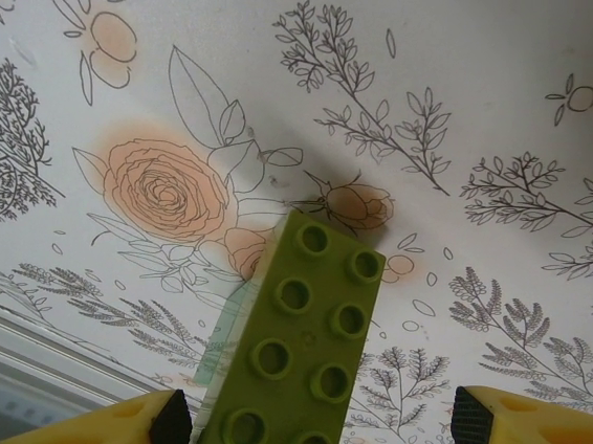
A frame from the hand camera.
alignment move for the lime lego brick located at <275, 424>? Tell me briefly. Adjust 1.0 cm left and 0.2 cm down.
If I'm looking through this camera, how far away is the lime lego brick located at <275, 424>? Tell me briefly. The depth is 9.1 cm.
